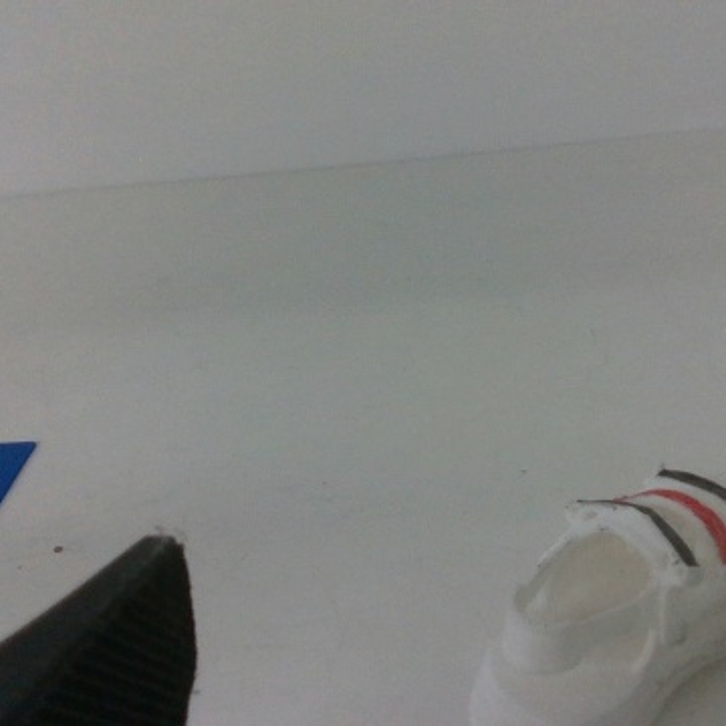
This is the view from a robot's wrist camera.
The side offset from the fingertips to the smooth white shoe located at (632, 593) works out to 2.0 inches to the right.
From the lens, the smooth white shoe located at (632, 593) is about 9.5 inches away.
